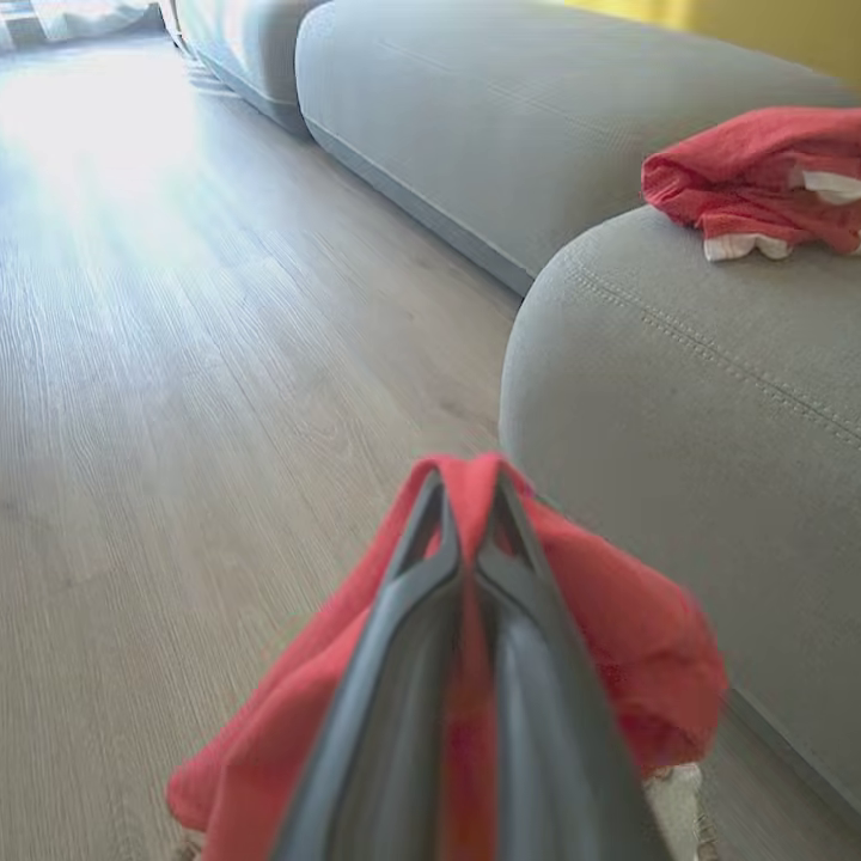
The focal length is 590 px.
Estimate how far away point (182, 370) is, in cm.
90.8
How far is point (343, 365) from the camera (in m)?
0.919
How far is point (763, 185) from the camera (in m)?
0.421
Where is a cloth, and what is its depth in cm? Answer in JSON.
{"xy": [777, 181], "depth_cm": 40.5}
